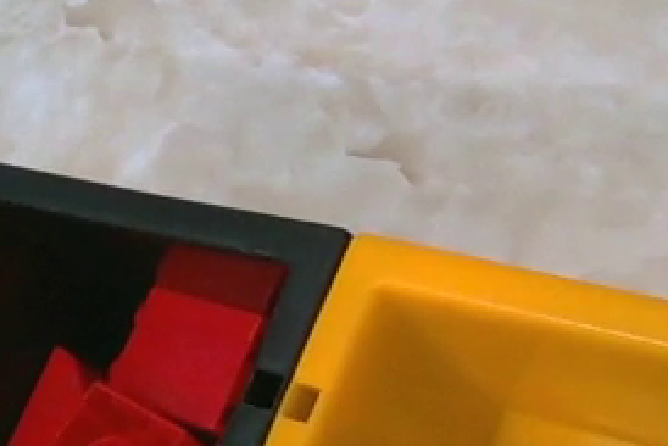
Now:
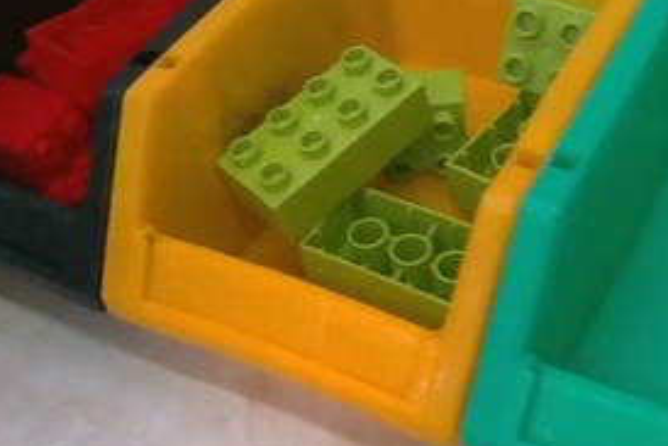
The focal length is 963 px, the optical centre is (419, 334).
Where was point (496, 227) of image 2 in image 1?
out of view
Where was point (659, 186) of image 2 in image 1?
out of view
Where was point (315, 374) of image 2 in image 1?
out of view
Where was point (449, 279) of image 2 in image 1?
out of view
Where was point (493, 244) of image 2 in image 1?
out of view
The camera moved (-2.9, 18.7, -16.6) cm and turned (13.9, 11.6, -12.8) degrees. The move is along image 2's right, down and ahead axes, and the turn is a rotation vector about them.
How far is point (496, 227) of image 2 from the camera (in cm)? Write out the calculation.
Match in image 1: out of view, so can't triangulate
Estimated depth: about 23.4 cm
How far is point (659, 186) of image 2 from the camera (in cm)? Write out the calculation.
Match in image 1: out of view, so can't triangulate
Estimated depth: about 33.2 cm
